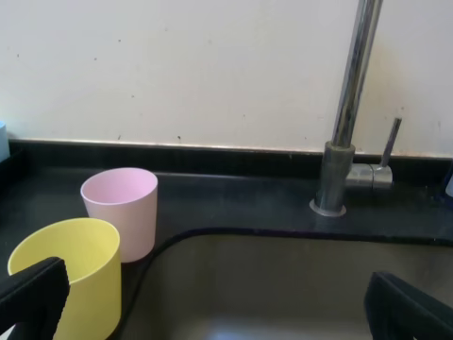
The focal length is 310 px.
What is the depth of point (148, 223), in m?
0.326
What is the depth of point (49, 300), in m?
0.087
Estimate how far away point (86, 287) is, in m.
0.211
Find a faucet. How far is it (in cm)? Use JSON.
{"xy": [343, 174], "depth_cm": 39.5}
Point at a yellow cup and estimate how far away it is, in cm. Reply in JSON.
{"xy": [80, 240], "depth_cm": 26.8}
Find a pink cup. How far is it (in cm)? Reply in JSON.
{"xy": [118, 192], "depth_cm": 35.4}
